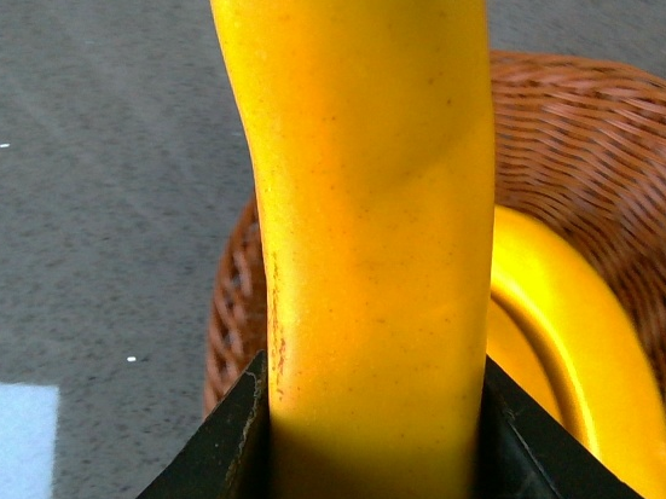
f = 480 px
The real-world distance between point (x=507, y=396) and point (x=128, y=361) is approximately twenty-three centimetres.
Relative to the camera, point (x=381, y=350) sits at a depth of seven centimetres.
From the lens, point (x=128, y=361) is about twenty-six centimetres away.
